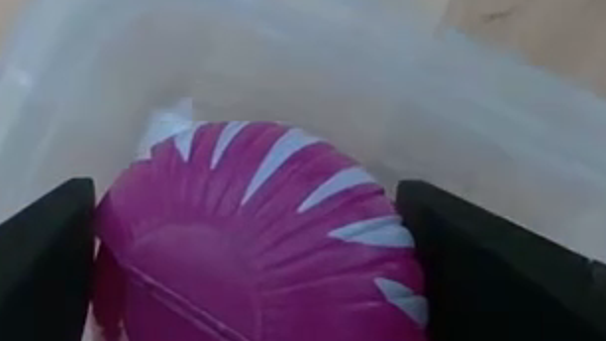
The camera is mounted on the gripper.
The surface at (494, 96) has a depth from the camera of 15.0 cm.
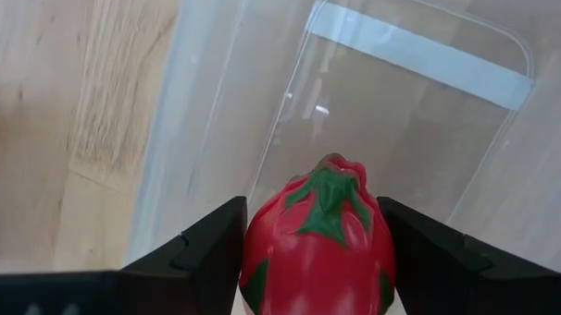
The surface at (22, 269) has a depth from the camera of 17.3 cm.
